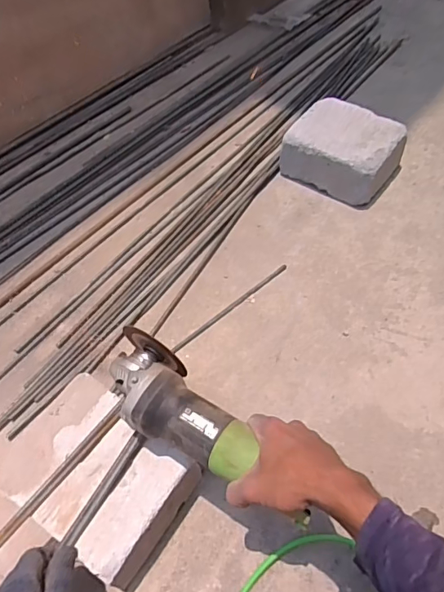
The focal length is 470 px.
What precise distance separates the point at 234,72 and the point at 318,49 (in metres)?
0.27

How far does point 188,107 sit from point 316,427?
0.87 metres

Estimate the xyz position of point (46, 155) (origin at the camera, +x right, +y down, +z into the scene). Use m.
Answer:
(-0.416, -0.333, 1.103)

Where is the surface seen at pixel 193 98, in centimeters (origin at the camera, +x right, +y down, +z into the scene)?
(-7.5, -51.4, 121.4)

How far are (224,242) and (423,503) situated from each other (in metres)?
0.54

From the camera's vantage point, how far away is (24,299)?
2.748ft

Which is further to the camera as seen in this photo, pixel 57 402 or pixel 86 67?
pixel 86 67

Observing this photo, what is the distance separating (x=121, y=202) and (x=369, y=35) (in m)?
0.95

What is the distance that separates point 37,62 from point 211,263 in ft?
2.36

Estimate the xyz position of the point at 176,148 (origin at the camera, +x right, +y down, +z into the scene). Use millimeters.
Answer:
(-106, -343, 1088)

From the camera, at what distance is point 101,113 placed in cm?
118.4

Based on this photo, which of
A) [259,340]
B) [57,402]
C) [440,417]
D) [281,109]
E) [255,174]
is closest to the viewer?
[57,402]

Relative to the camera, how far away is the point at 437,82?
121.6 centimetres

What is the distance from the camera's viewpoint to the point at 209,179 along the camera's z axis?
101.0 centimetres

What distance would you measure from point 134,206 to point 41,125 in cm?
41.4

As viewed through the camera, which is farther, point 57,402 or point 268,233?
point 268,233

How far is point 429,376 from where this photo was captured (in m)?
0.71

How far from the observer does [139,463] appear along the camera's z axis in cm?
56.0

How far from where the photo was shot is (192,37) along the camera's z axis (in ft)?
4.66

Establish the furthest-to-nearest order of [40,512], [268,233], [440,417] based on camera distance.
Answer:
[268,233], [440,417], [40,512]

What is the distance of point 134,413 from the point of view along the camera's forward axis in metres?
0.50

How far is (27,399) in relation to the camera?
71.8 centimetres

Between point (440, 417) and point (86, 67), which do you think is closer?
point (440, 417)
